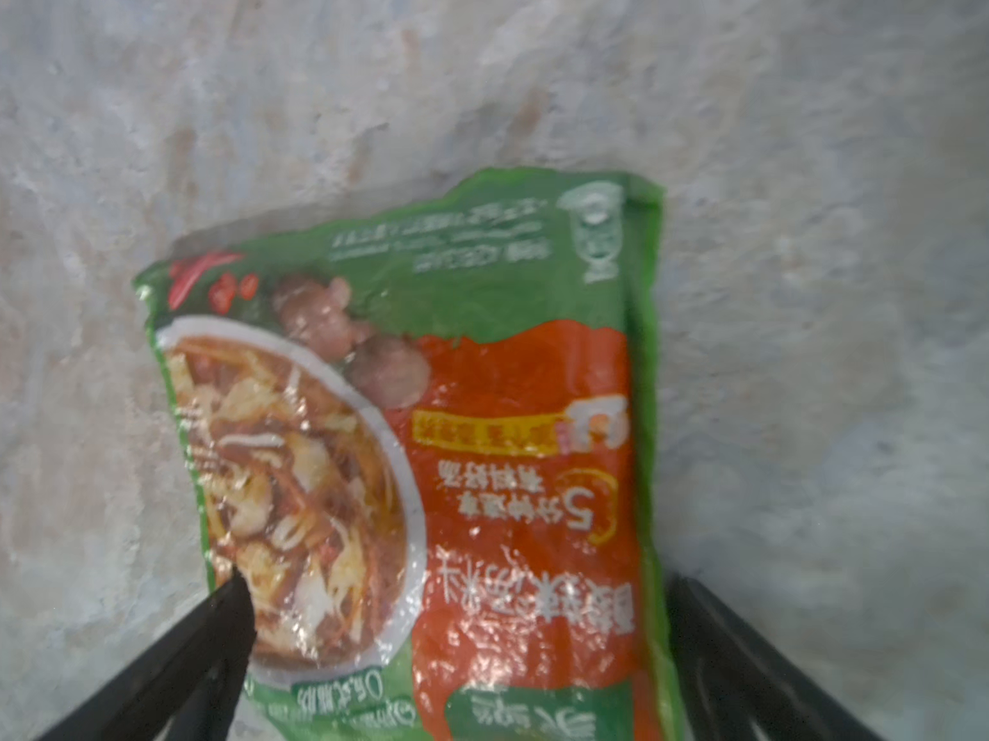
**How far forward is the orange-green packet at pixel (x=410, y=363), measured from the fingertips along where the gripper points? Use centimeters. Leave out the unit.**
1.5

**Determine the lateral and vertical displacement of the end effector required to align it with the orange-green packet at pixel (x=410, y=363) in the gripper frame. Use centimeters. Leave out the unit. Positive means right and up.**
[-0.9, 4.8]

